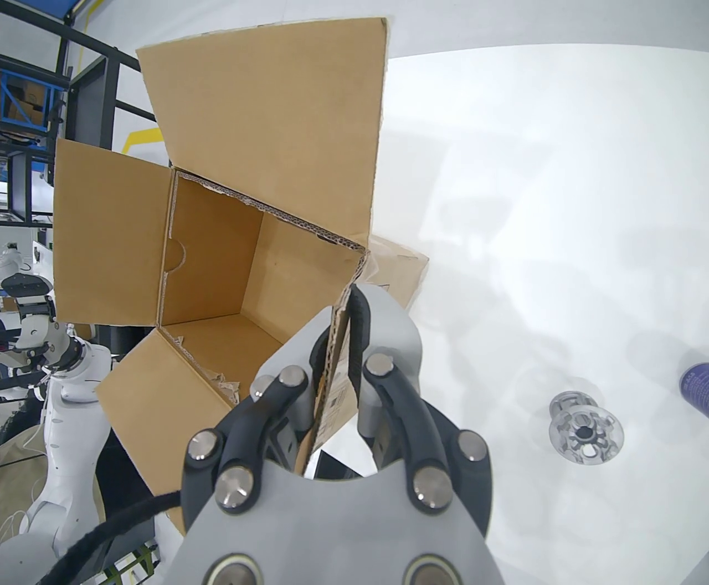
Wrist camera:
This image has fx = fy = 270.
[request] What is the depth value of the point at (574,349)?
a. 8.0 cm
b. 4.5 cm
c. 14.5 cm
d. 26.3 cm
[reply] d. 26.3 cm
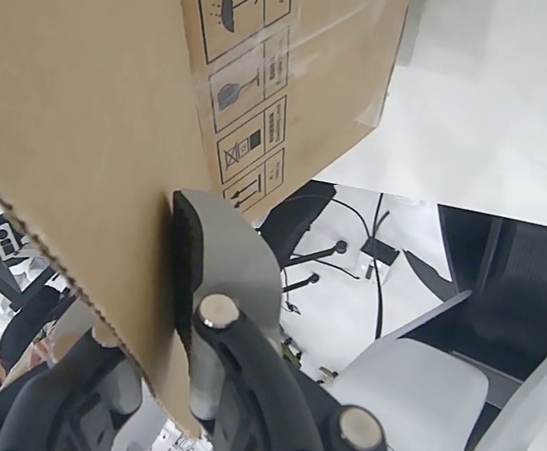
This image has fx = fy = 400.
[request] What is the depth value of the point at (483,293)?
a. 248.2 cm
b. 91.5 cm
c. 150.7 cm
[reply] b. 91.5 cm
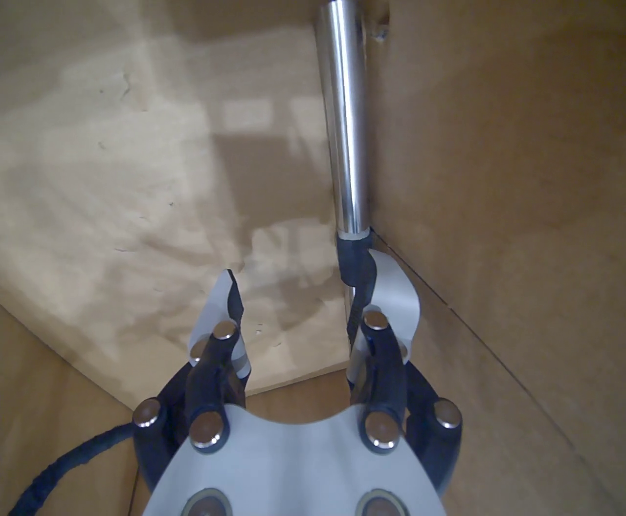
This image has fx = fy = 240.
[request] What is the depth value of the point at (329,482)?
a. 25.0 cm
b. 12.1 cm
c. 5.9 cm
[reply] c. 5.9 cm
